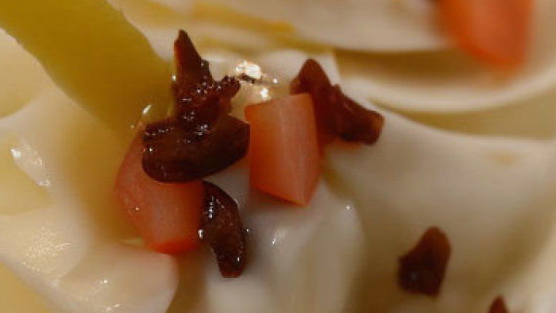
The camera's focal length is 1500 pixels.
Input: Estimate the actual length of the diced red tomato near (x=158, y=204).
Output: 10 millimeters.
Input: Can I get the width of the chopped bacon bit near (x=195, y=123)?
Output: 9 millimeters.
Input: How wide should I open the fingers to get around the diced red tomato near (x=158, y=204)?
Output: 7 millimeters.
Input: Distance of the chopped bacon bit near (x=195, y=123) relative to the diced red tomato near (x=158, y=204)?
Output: 8 millimeters.
